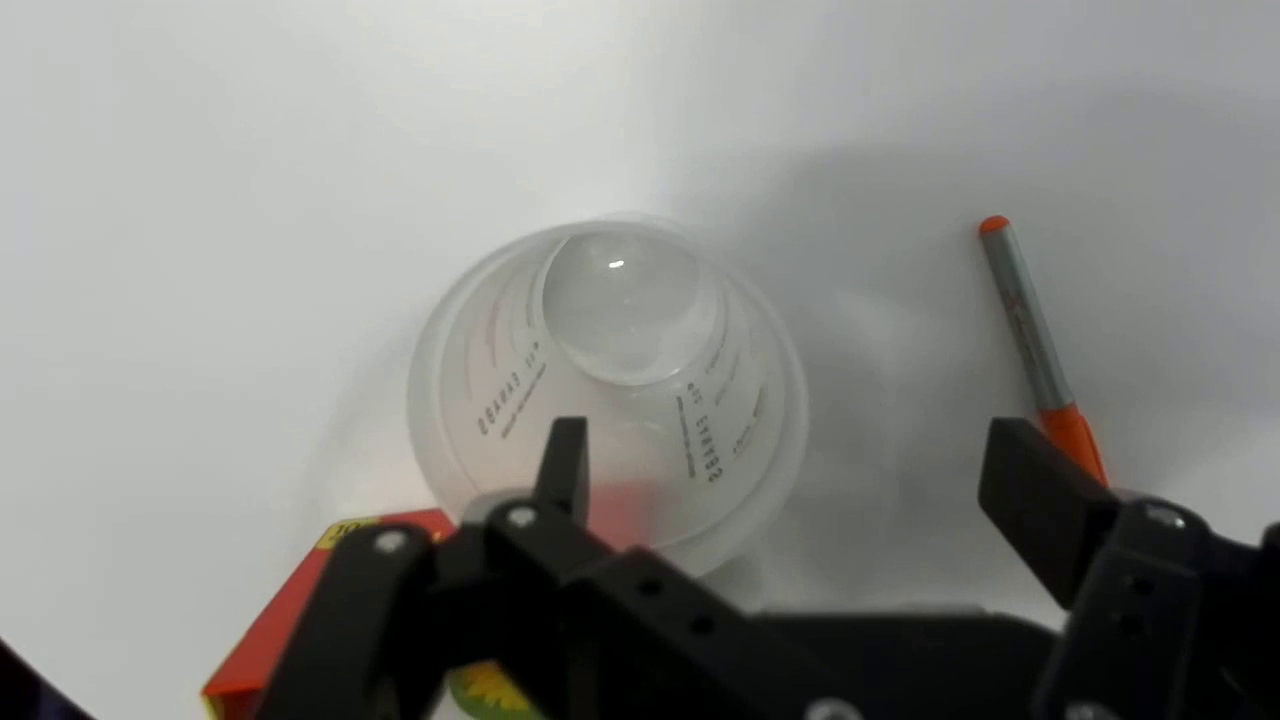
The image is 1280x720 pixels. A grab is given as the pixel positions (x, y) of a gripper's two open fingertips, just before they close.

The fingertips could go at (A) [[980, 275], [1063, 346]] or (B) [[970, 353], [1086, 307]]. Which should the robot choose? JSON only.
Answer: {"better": "B", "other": "slips"}

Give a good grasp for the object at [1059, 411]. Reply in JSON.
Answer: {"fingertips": [[990, 363], [1075, 326]]}

